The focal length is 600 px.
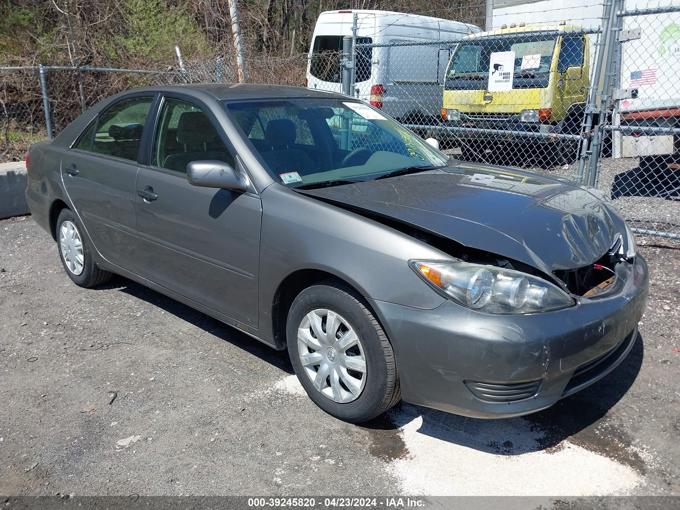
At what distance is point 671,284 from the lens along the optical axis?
484cm

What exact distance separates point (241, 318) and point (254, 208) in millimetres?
680

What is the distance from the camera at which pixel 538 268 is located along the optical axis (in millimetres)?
2729

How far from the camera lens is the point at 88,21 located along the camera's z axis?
13.6 metres

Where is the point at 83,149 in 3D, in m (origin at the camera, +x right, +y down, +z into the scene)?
(-2.02, -0.83, 4.70)

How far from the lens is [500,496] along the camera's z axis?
2.60m

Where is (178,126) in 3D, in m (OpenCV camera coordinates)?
(-1.07, -0.85, 3.94)

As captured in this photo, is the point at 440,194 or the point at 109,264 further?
the point at 109,264

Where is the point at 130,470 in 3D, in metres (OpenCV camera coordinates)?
(-0.98, 1.01, 2.79)

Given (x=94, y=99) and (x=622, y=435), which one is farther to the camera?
(x=94, y=99)

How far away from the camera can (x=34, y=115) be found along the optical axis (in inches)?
438

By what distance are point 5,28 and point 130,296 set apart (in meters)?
11.6

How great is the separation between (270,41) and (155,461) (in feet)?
55.3

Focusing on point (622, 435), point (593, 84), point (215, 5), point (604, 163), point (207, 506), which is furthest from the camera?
point (215, 5)

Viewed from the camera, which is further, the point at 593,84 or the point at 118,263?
the point at 593,84

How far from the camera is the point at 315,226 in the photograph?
302cm

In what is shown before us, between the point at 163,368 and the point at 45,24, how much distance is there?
1278cm

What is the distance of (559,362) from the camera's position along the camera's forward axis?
2.62m

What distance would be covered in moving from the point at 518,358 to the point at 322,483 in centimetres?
104

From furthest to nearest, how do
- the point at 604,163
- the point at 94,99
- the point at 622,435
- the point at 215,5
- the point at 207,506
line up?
the point at 215,5, the point at 94,99, the point at 604,163, the point at 622,435, the point at 207,506

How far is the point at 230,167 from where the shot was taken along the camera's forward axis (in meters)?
3.35

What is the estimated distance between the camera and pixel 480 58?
10281 millimetres

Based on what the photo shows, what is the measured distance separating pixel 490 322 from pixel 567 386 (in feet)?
1.90
